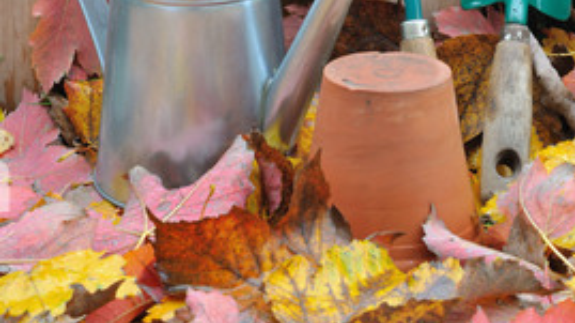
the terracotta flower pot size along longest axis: 13.5 centimetres
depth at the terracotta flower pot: 109.0 centimetres
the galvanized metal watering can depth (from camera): 118.2 centimetres
